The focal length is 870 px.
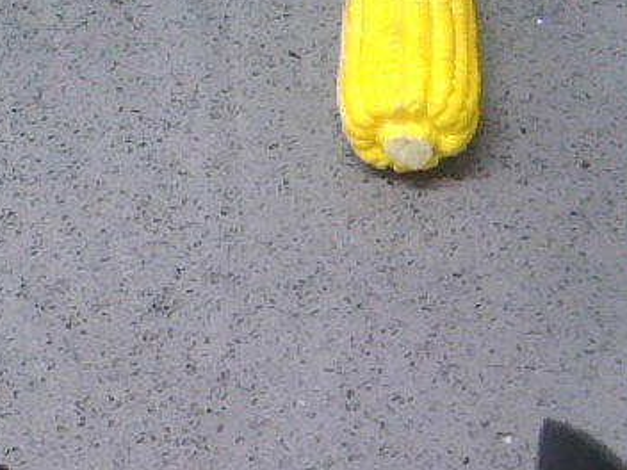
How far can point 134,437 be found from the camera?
270 millimetres

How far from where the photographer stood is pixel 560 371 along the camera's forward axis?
0.288 metres

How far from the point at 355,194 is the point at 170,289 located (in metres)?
0.079

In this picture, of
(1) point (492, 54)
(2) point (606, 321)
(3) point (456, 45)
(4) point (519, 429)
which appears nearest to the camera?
(4) point (519, 429)

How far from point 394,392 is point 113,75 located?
7.15 inches

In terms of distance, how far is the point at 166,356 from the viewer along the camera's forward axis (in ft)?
0.944

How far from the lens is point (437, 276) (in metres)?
0.309

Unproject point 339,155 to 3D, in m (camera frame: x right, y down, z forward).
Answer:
(0.010, -0.031, 0.343)

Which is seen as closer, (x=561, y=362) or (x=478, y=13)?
(x=561, y=362)

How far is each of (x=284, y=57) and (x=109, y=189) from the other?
98 mm

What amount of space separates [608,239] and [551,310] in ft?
0.128

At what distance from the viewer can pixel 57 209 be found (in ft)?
1.062

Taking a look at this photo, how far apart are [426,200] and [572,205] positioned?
0.174 feet

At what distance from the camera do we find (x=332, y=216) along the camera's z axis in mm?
325

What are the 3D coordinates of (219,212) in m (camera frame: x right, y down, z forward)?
(-0.035, -0.008, 0.325)

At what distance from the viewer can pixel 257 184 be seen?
0.333 m

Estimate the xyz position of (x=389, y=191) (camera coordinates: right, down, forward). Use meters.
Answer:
(0.028, -0.016, 0.332)

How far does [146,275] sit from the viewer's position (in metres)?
0.307

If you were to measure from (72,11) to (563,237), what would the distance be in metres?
0.231

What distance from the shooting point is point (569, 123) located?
35.4 centimetres

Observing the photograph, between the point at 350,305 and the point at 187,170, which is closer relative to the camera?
the point at 350,305

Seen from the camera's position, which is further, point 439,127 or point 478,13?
point 478,13

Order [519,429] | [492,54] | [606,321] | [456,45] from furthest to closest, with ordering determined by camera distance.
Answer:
[492,54] > [456,45] > [606,321] > [519,429]
